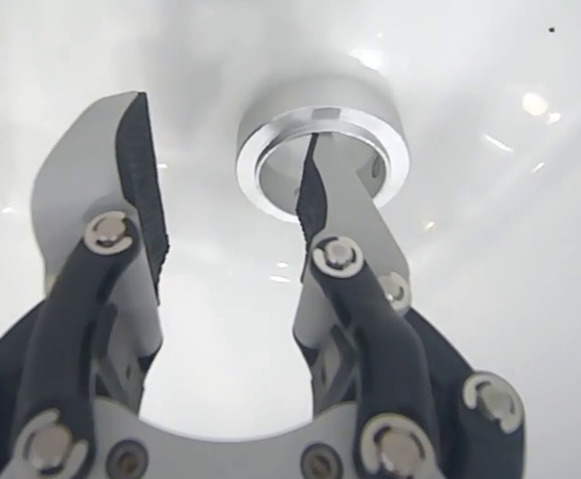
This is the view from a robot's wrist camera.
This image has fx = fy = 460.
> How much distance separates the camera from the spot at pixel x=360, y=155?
About 13.5 cm
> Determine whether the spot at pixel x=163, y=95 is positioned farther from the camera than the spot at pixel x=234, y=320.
Nope
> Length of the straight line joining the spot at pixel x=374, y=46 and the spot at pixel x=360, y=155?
About 3.2 cm
